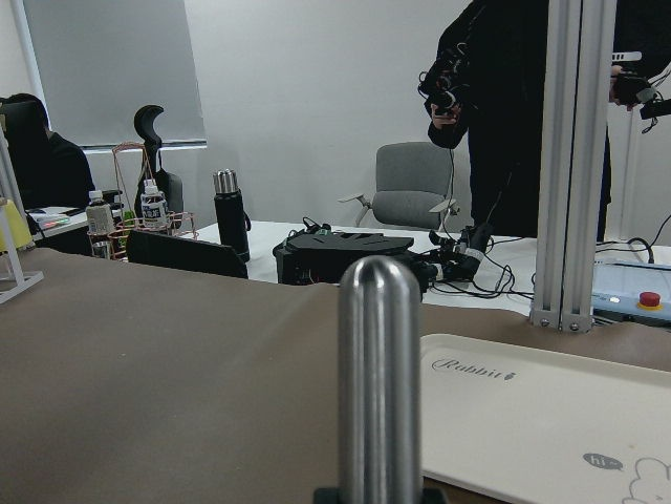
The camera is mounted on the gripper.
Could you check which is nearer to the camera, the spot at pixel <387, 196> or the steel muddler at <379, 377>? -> steel muddler at <379, 377>
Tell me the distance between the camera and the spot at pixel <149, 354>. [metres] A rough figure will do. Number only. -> 0.6
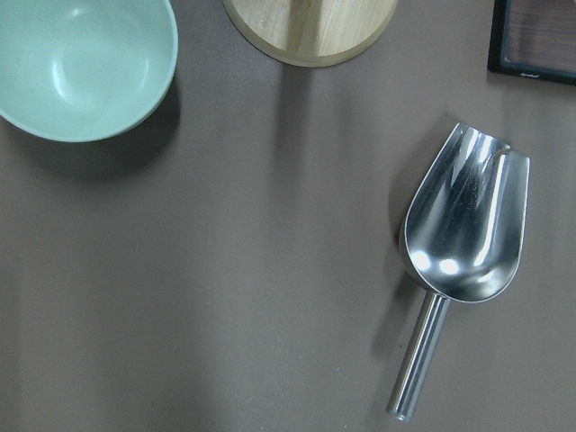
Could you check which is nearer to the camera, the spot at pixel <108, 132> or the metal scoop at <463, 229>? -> spot at pixel <108, 132>
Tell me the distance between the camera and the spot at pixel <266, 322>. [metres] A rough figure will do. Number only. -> 0.3
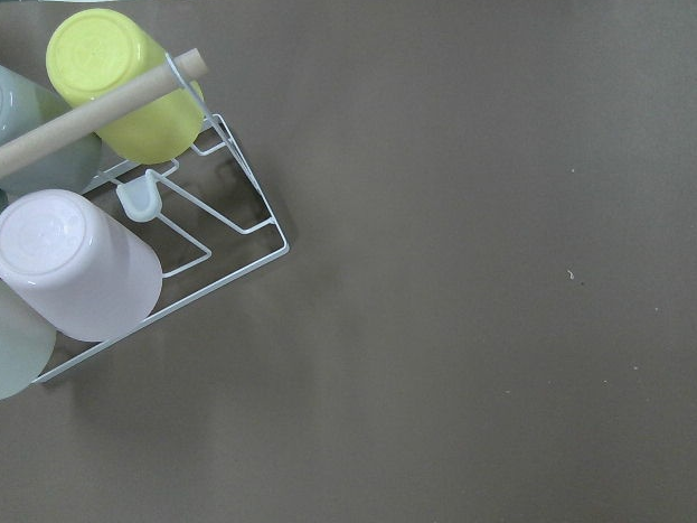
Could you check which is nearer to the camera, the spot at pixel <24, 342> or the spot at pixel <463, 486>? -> spot at pixel <24, 342>
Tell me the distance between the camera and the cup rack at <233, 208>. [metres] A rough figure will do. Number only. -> 0.4
